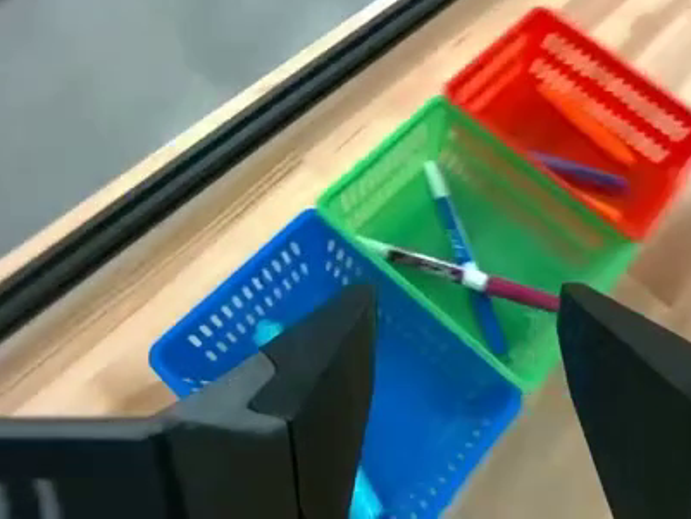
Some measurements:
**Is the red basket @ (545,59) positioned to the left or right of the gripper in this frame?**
Should be right.

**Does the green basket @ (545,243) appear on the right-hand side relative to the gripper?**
yes

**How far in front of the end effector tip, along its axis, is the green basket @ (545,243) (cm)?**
Approximately 24.4 cm.

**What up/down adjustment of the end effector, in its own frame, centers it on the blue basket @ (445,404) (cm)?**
A correction of 15.9 cm down.

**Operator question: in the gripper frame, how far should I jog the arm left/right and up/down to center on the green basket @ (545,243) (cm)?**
Go 6.7 cm right and 9.0 cm down.

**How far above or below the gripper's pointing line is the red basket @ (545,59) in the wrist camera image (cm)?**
Shift 2.1 cm up to line up.

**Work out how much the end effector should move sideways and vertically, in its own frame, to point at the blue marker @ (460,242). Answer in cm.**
Go 1.0 cm right and 8.4 cm down.

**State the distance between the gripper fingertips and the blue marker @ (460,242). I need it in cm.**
The gap is 24.8 cm.

